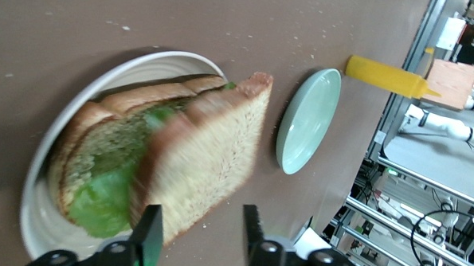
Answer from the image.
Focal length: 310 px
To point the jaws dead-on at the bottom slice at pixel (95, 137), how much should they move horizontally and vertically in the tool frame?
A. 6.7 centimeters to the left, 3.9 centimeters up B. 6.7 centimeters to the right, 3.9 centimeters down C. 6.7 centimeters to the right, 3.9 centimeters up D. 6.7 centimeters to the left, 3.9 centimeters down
A
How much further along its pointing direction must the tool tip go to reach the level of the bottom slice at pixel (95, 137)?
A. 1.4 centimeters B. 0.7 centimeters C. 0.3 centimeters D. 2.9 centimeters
D
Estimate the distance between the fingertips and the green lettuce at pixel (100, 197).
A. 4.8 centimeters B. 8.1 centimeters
B
